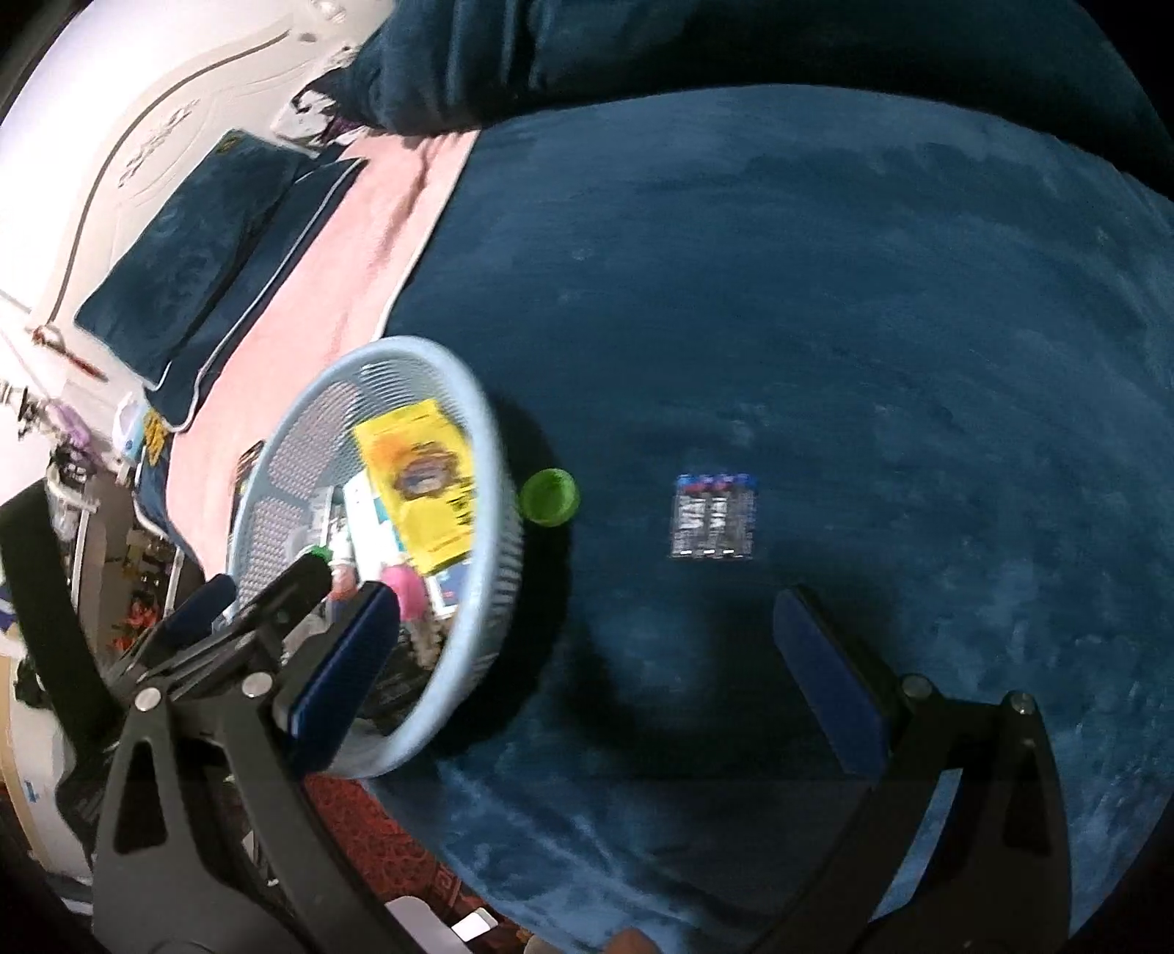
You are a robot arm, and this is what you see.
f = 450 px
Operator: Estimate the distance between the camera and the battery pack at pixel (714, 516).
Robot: Approx. 20.8 centimetres
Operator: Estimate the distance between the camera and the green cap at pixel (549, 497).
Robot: Approx. 24.4 centimetres
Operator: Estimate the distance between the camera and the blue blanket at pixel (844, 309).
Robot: Approx. 21.3 centimetres
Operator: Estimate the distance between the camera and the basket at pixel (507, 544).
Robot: Approx. 17.9 centimetres
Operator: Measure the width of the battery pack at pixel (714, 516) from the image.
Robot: Approx. 4.1 centimetres
